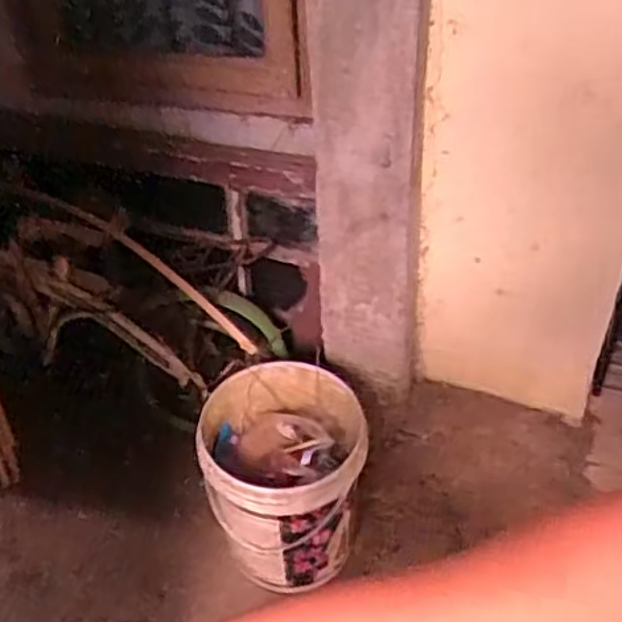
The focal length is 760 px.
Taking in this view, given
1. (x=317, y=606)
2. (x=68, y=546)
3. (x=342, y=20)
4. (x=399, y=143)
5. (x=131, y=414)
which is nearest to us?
(x=317, y=606)

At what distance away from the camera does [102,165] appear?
1579mm

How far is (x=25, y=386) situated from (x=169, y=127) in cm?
70.3

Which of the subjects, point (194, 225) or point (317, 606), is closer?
point (317, 606)

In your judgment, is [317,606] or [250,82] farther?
[250,82]

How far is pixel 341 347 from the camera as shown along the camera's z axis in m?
1.691

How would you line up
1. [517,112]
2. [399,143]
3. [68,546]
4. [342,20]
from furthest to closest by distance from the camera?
[68,546] > [517,112] > [399,143] > [342,20]

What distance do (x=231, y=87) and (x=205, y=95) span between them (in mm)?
58

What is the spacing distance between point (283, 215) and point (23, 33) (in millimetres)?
690

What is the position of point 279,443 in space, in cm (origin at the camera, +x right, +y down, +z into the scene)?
(-6.3, 25.1, 148.5)

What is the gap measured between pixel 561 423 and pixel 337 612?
63.90 inches

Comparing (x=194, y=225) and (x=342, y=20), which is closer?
(x=342, y=20)

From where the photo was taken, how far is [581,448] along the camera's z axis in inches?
74.92

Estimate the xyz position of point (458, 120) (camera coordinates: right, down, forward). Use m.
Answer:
(0.279, -0.362, 1.442)

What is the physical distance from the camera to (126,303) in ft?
5.631

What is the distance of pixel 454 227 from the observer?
1.606 m

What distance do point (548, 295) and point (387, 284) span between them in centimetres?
42.1

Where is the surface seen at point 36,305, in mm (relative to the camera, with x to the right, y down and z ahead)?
(-616, -13, 1679)

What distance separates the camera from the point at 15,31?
1.572 metres

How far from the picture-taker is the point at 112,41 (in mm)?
1594

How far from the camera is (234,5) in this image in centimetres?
153.3

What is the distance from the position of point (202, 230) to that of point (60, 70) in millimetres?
454

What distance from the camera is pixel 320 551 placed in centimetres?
152.2
